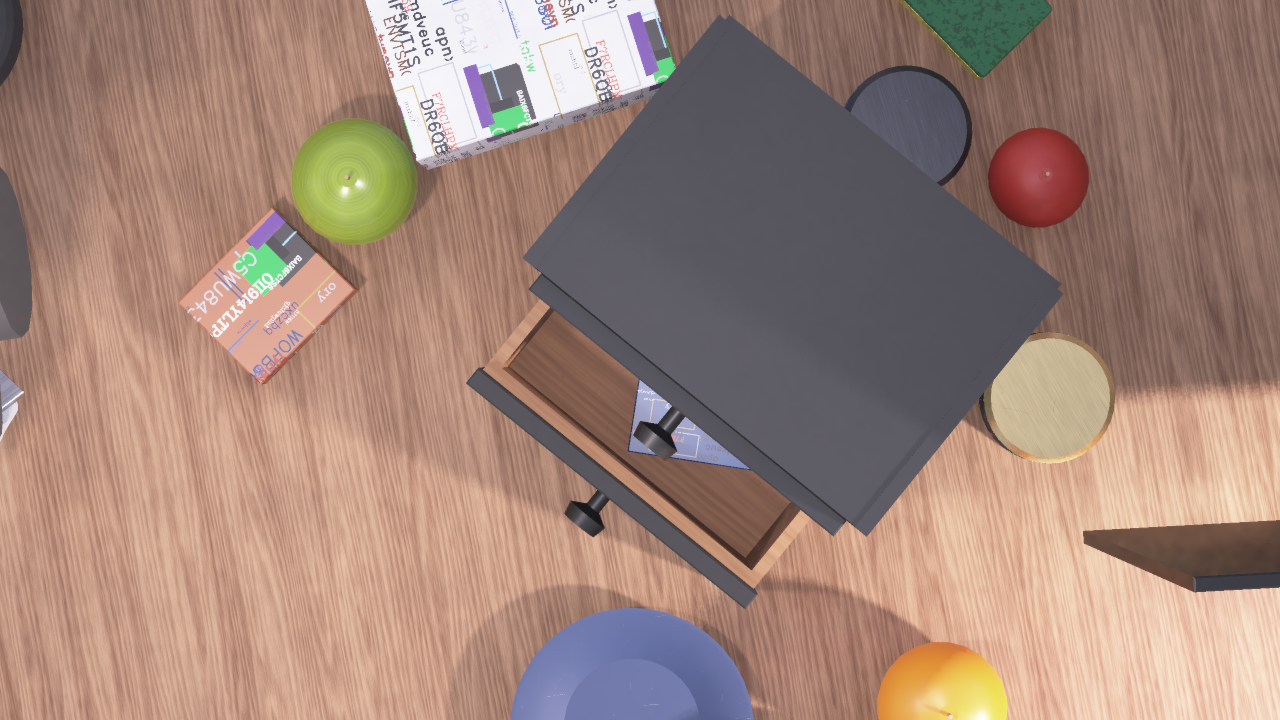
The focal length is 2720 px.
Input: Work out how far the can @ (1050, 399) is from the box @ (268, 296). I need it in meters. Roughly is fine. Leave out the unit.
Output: 0.5
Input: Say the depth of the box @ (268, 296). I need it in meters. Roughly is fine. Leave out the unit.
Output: 1.8
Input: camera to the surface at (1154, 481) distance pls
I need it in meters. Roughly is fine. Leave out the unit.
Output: 1.8
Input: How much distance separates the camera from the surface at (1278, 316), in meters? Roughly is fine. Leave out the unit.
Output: 1.8
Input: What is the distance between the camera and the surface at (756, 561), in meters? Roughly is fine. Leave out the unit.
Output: 1.7
